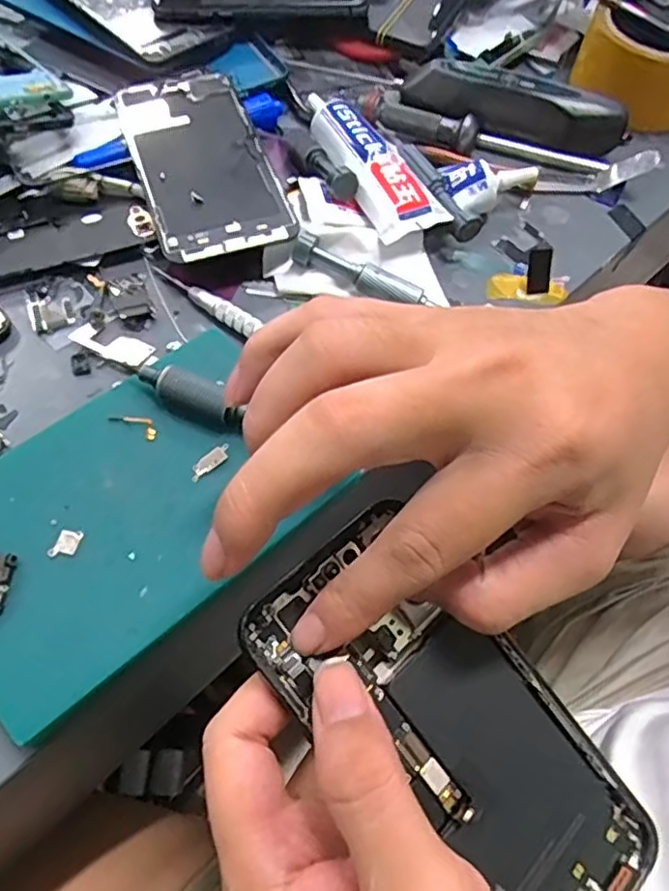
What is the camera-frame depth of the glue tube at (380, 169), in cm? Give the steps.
Opposite edges: (310, 95), (421, 231)
Real size across the line of sight ≈ 10.6 cm
Apparent size = √((421 - 310)² + (231 - 95)²) = 176 px
Focal length ≈ 640 px
Distance from the camera = focal length × real size / apparent size = 640 × 10.6 / 176 = 38.5 cm
